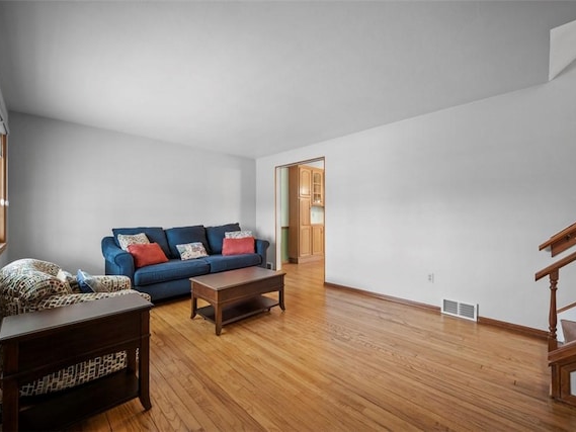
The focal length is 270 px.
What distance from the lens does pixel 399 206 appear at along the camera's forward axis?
11.4 feet

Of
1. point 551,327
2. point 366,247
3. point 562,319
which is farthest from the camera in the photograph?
point 366,247

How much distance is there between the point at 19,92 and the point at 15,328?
273 cm

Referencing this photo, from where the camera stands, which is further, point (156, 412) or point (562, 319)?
point (562, 319)

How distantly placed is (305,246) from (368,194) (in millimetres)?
2840

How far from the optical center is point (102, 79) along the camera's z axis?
2416mm

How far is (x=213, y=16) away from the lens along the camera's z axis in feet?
5.47

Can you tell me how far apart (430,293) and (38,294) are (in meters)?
3.56

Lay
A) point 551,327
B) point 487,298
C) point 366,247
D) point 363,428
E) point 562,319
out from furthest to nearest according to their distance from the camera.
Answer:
point 366,247
point 487,298
point 562,319
point 551,327
point 363,428

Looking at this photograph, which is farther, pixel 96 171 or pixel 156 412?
pixel 96 171

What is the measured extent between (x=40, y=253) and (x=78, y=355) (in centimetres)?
294

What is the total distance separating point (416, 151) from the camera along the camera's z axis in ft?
10.8

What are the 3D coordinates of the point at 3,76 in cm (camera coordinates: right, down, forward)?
(-249, -123, 241)

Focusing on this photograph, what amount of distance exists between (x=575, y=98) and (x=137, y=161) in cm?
524

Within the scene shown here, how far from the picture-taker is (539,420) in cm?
146

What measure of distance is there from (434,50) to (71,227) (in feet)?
14.9

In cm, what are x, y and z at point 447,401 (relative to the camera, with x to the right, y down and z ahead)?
(100, 115, 163)

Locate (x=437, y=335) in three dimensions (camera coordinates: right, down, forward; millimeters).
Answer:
(1439, 1143, 2511)

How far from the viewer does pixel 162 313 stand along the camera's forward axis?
10.4 feet

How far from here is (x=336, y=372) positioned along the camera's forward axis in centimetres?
193

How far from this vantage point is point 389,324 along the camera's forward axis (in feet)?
9.12

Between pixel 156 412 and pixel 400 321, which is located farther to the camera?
pixel 400 321

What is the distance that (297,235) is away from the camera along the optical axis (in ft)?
20.3
